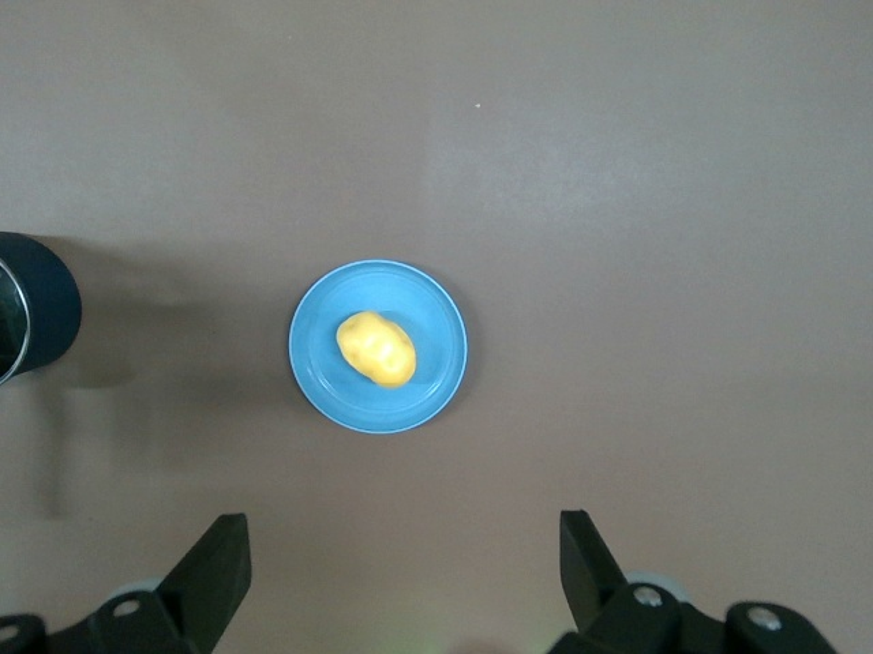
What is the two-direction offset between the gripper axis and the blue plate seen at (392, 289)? 0.038 m left; 0.054 m up.
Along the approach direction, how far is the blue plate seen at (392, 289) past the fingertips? About 0.426 m.
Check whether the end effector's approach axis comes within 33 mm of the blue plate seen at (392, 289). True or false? false
